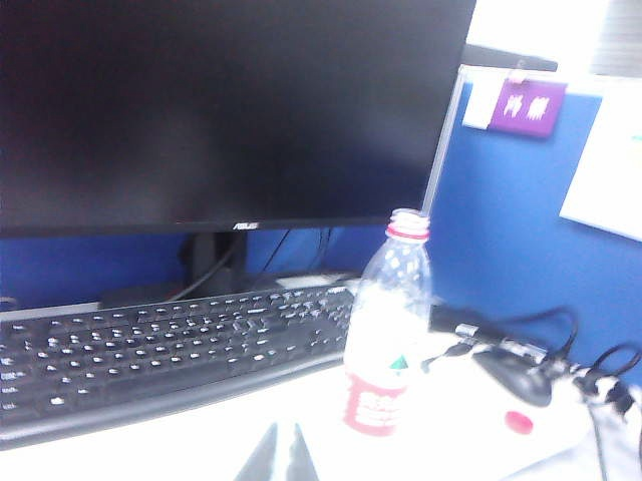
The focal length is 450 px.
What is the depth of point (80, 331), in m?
0.461
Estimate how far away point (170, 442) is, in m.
0.386
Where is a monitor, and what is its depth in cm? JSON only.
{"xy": [156, 115], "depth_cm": 43.5}
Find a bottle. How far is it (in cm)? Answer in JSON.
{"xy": [391, 308], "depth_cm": 35.3}
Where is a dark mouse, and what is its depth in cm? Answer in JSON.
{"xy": [514, 371], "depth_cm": 54.8}
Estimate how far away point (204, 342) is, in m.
0.491
